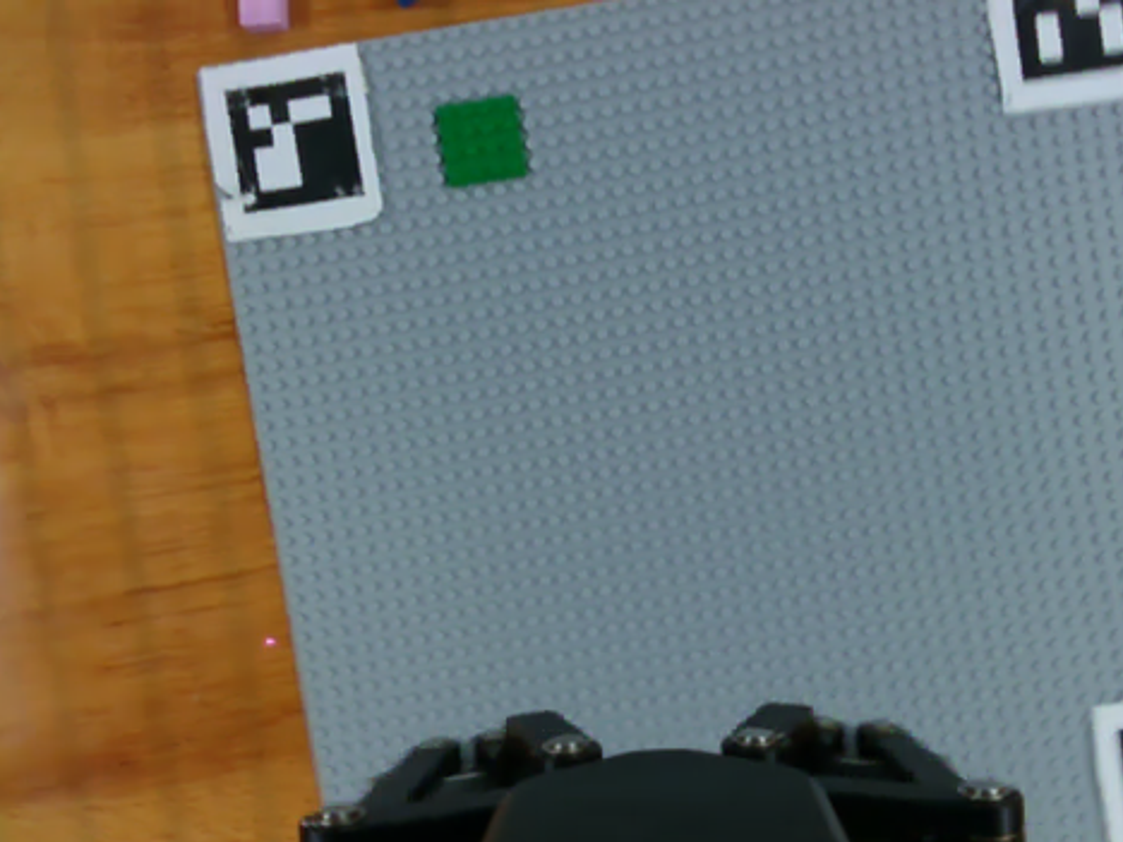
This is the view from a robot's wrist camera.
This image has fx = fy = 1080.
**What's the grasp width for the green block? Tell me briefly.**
Something like 1.4 inches.

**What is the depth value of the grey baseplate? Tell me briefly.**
The grey baseplate sits about 17.2 inches away.

